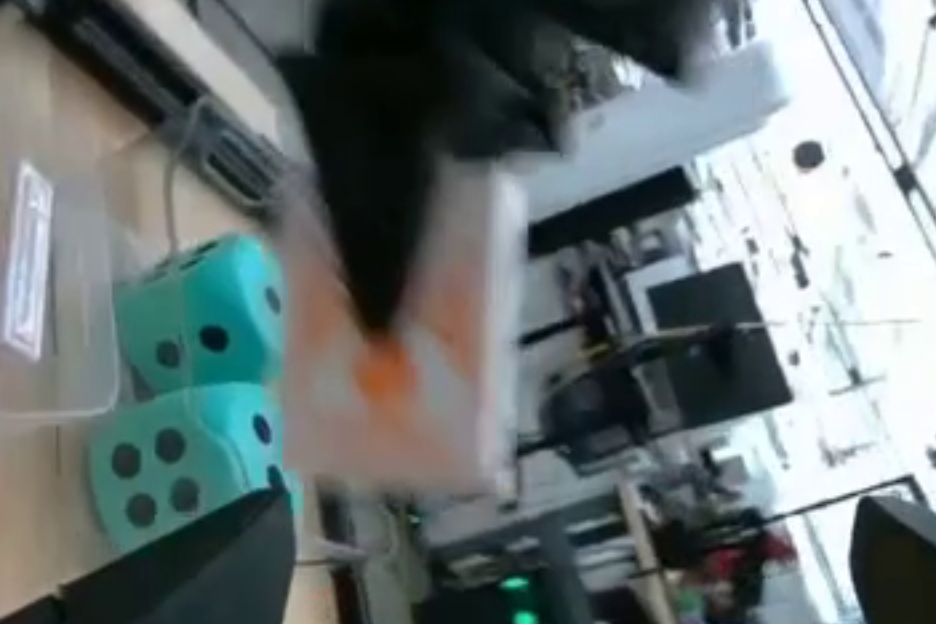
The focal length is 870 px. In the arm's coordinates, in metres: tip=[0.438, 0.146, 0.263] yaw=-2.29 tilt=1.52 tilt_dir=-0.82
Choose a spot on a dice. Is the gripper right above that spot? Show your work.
Dice: at (204, 308)
Going straight down, the gripper lands: left of the picture
Gap right in the picture ≈ 0.039 m
Gap up in the picture ≈ 0.369 m
Picture right, in the arm's axes = (cos(yaw), sin(yaw)) = (cos(-2.29), sin(-2.29)) = (-0.659, -0.752)
Picture up, in the arm's axes = (-sin(yaw), cos(yaw)) = (0.752, -0.659)
Move = gap right * picture right + gap up * picture up = 0.039 * (-0.659, -0.752) + 0.369 * (0.752, -0.659) = (0.252, -0.272) m
New position = tip + move = (0.438, 0.146) + (0.252, -0.272) = (0.690, -0.126) m
Distance to move = sqrt(0.252^2 + (-0.272)^2) = 0.371 m
Lined up (within 0.02 m)? 0.371 >= 0.02, so no
